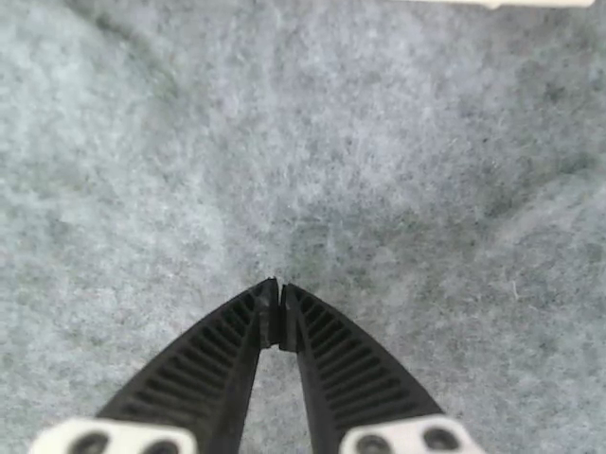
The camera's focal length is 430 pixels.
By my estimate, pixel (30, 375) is 0.13 metres from the camera.
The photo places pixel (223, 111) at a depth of 0.11 metres.
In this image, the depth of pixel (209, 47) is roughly 0.11 metres.
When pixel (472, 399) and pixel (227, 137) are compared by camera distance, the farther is pixel (472, 399).
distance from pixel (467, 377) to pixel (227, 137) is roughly 0.10 metres
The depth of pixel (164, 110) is 0.11 metres.
